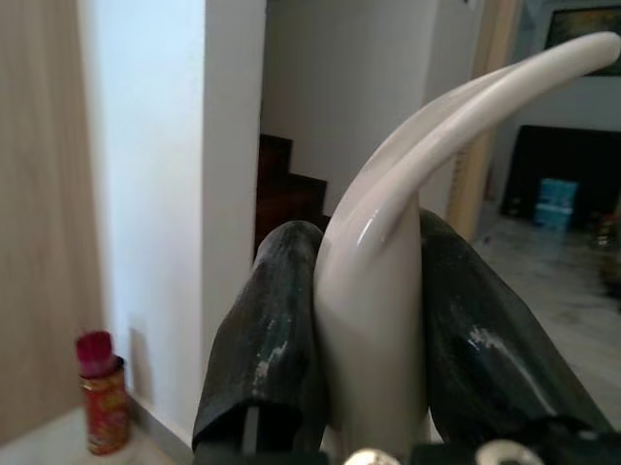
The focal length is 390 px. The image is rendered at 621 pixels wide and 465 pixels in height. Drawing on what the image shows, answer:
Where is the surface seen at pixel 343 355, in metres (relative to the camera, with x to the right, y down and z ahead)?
(0.005, 0.021, 0.065)

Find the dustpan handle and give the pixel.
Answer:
(438,145)

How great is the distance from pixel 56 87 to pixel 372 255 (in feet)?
3.480

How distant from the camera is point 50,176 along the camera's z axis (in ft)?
3.015

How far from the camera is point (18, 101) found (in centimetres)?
84.1

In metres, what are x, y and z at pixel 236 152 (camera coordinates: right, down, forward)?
(-0.149, -0.152, 0.798)

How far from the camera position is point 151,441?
1018 mm

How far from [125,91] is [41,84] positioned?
0.750 feet

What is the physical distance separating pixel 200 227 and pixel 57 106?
46.8 centimetres

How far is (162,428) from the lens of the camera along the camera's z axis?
0.972m

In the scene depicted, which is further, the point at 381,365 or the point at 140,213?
the point at 140,213

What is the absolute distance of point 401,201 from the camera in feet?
0.200

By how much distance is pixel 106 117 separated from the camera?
85.8 cm

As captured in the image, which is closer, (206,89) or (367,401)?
(367,401)

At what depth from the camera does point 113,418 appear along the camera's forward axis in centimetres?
97.3

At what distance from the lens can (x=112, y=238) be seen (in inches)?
37.39

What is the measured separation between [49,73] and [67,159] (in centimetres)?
19.1
